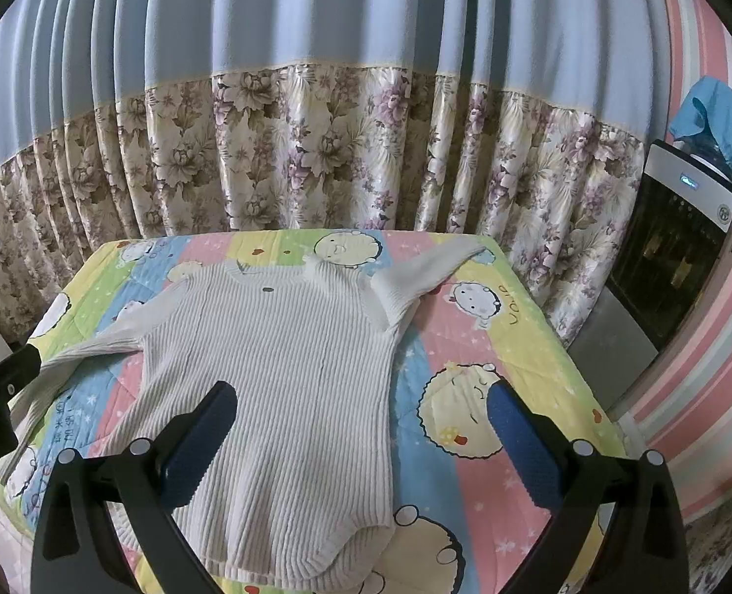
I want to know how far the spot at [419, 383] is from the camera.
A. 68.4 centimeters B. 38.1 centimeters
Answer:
B.
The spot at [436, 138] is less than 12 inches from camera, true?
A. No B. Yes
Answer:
A.
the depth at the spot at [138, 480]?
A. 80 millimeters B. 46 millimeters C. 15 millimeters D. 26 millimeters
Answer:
B.
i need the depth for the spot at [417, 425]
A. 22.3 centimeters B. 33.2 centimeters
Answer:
B.
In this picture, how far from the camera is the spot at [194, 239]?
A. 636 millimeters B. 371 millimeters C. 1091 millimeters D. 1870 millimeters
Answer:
A.
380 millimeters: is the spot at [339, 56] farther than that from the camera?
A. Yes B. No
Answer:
A.
